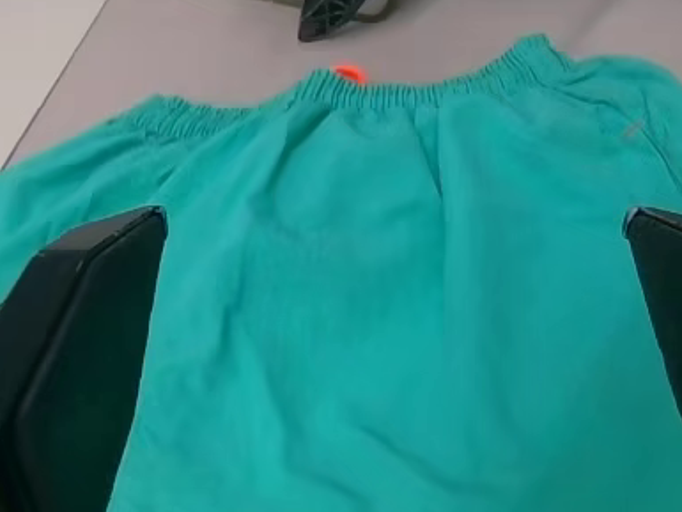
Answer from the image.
| the spot at pixel x=663, y=155 camera range (cm) | 26.0 |
| proximity winner the spot at pixel x=291, y=62 vs the spot at pixel x=234, y=468 | spot at pixel x=234, y=468 |
| the spot at pixel x=218, y=108 camera distance (cm) | 34.9 |
| farthest of the spot at pixel x=294, y=468 and the spot at pixel x=252, y=302 | spot at pixel x=252, y=302 |
| the spot at pixel x=640, y=250 camera distance (cm) | 10.4 |
| Distance (the spot at pixel x=291, y=62, the spot at pixel x=218, y=108) (cm) | 4.6 |
